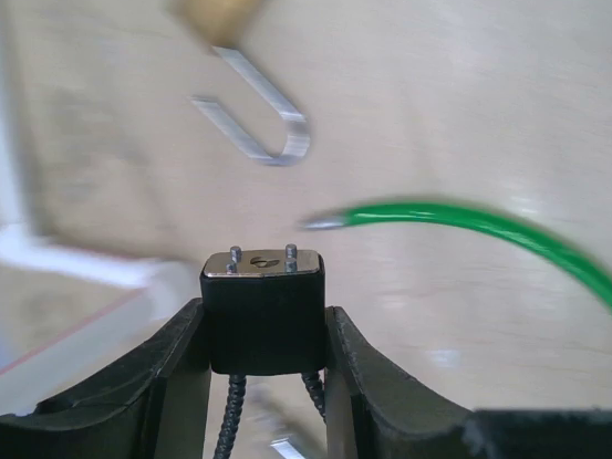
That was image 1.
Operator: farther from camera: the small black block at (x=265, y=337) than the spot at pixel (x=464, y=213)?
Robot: no
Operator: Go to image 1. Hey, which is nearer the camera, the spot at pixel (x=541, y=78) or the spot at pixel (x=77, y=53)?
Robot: the spot at pixel (x=541, y=78)
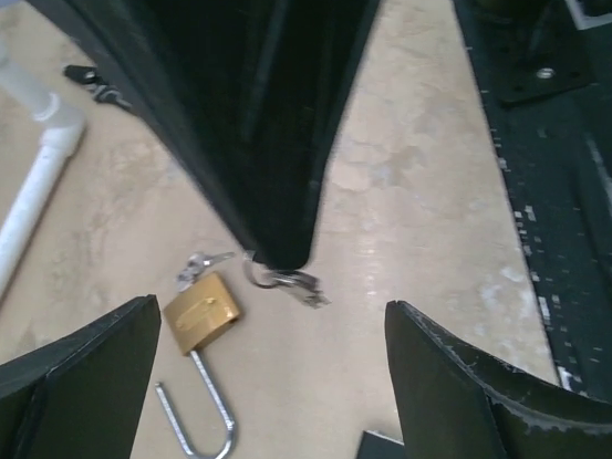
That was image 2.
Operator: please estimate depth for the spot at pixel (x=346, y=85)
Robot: 4.5 inches
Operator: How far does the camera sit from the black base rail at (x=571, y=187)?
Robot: 13.3 inches
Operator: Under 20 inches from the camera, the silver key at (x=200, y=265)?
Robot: yes
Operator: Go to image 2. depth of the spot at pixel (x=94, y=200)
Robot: 18.7 inches
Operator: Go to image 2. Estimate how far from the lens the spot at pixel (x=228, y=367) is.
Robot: 14.4 inches
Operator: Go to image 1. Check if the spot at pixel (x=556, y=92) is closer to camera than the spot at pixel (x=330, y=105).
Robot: yes
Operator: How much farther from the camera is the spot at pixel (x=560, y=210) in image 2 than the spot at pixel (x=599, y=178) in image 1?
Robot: 3.3 inches
